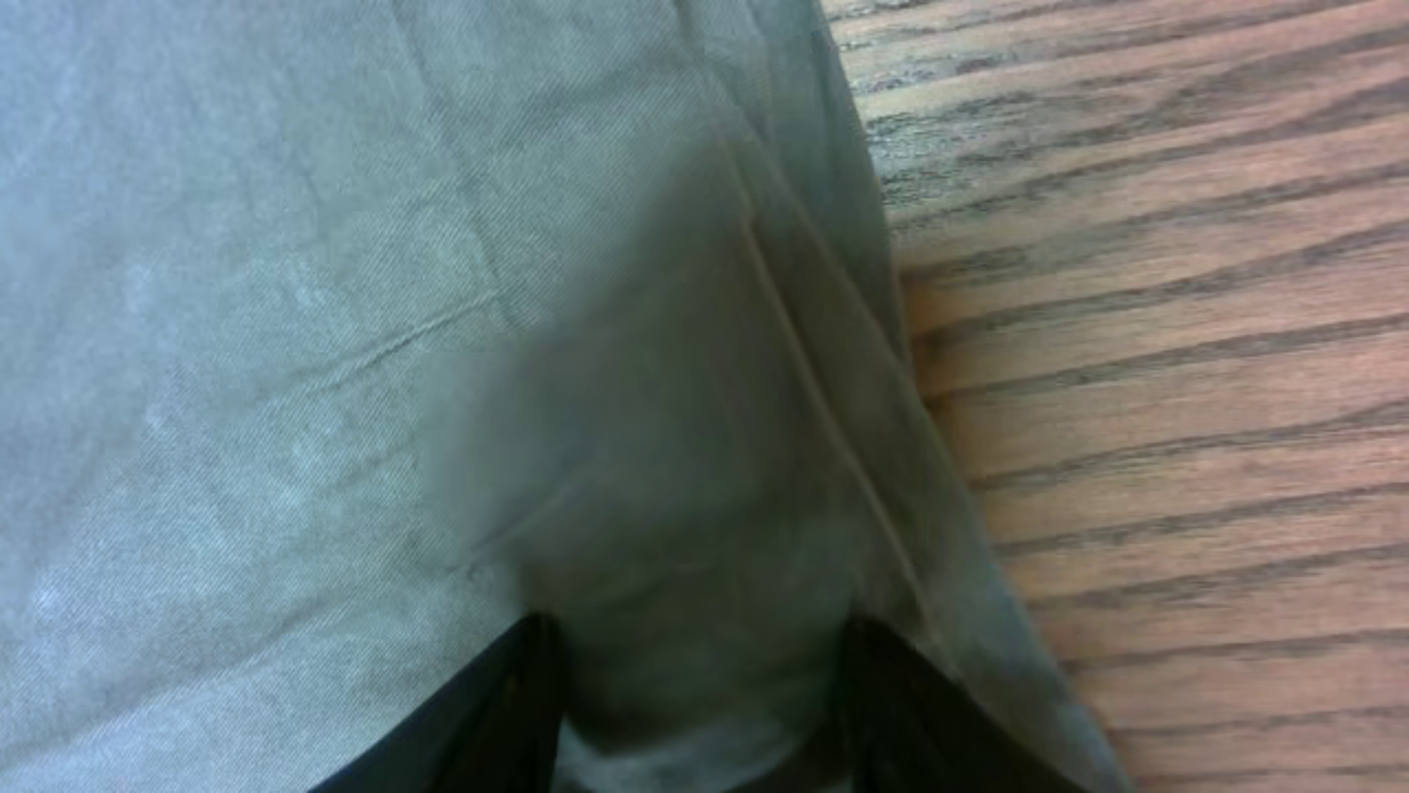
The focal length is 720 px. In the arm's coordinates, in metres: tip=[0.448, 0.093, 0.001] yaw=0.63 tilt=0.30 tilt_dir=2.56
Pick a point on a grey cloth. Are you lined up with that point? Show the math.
Grey cloth: pixel (456, 371)
Spot straight below the gripper: (698, 650)
Offset right in the picture: about -0.033 m
Offset up in the picture: about 0.038 m
Picture right, in the arm's axes = (cos(yaw), sin(yaw)) = (cos(0.63), sin(0.63)) = (0.808, 0.589)
Picture up, in the arm's axes = (-sin(yaw), cos(yaw)) = (-0.589, 0.808)
Move = offset right * picture right + offset up * picture up = -0.033 * (0.808, 0.589) + 0.038 * (-0.589, 0.808) = (-0.049, 0.011) m
Target = tip + move = (0.448, 0.093) + (-0.049, 0.011) = (0.399, 0.104) m
Length of the move = sqrt((-0.049)^2 + 0.011^2) = 0.050 m
Lined up (within 0.02 m)? 0.050 >= 0.02, so no
